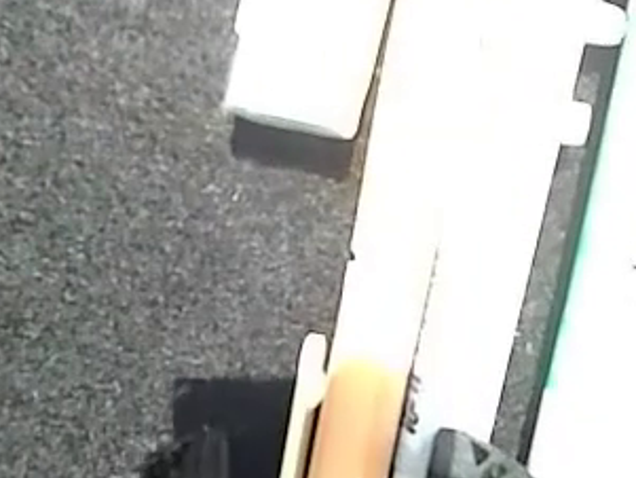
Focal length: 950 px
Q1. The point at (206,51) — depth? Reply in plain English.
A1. It's about 11.7 cm away.

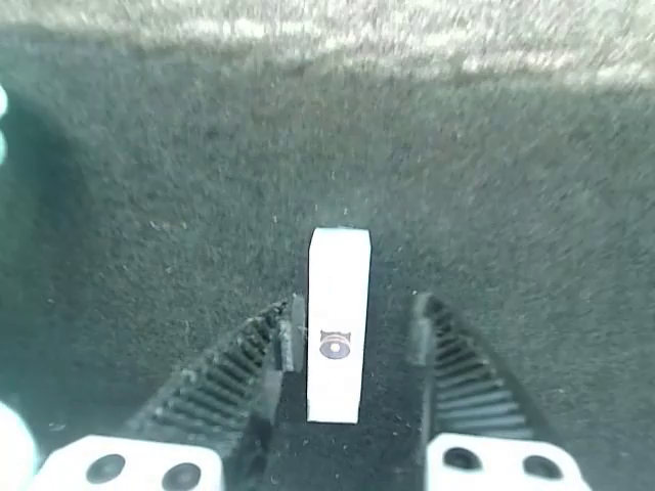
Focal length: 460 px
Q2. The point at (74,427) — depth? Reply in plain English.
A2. It's about 17.0 cm away.

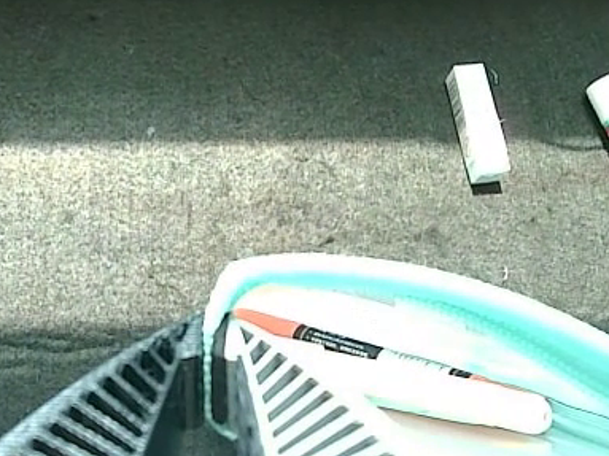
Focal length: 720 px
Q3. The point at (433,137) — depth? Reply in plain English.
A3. It's about 34.8 cm away.

